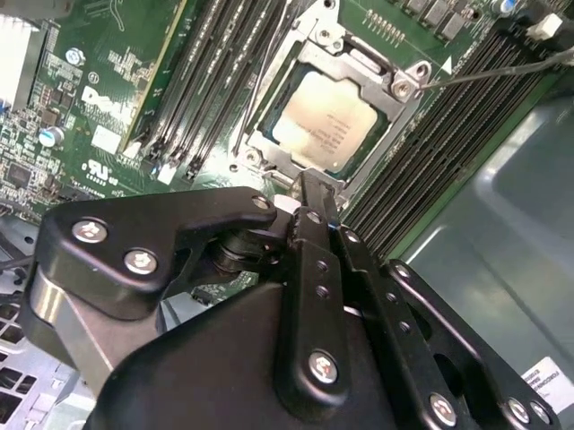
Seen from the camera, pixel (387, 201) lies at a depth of 21.0 cm.
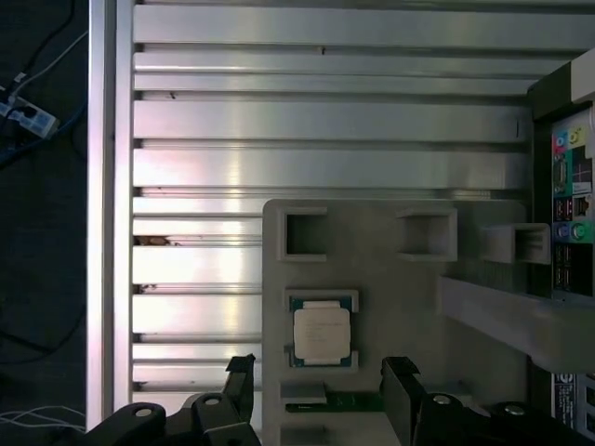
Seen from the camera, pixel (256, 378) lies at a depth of 29.4 cm.
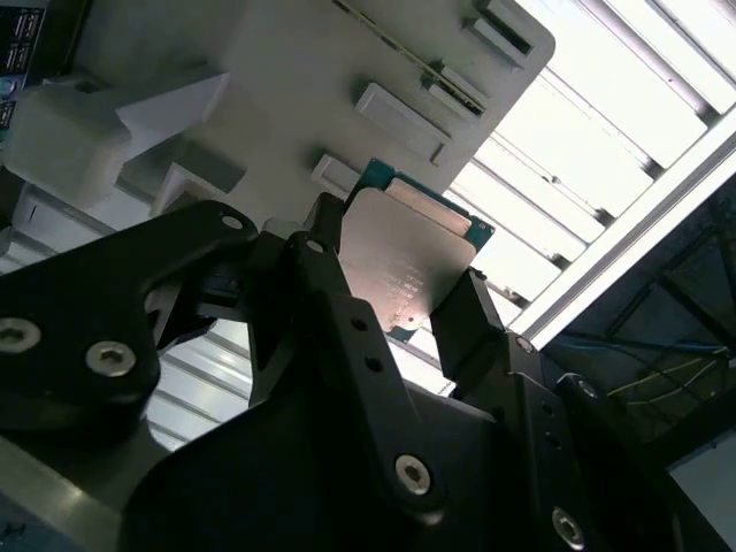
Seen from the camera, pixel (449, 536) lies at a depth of 6.1 cm.
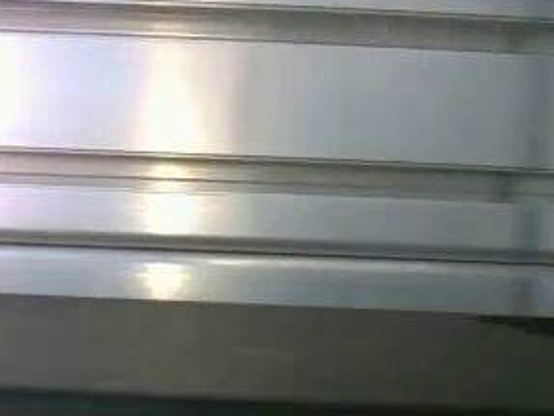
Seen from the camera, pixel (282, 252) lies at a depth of 21.2 cm.
